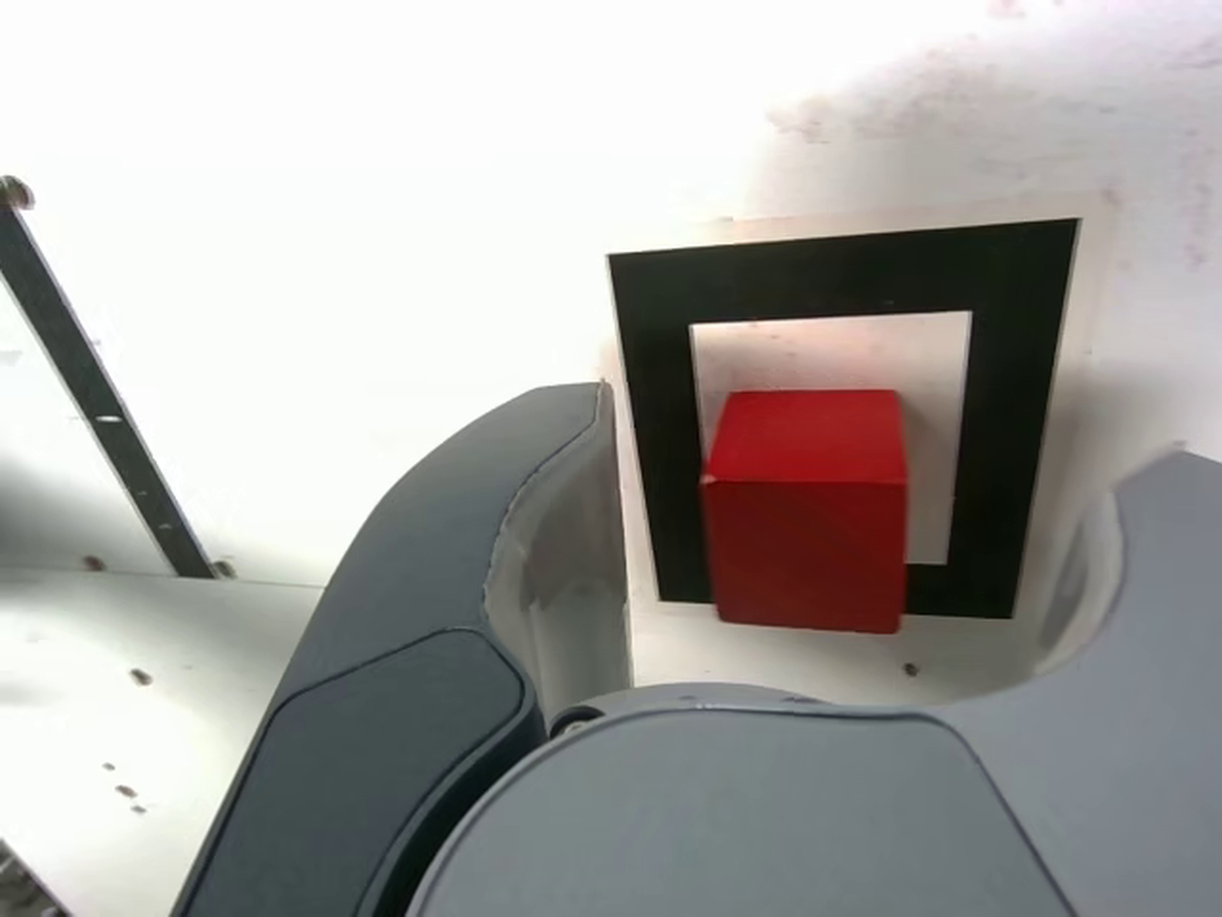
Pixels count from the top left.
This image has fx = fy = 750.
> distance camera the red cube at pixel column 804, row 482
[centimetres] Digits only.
14.8
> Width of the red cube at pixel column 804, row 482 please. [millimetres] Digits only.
40
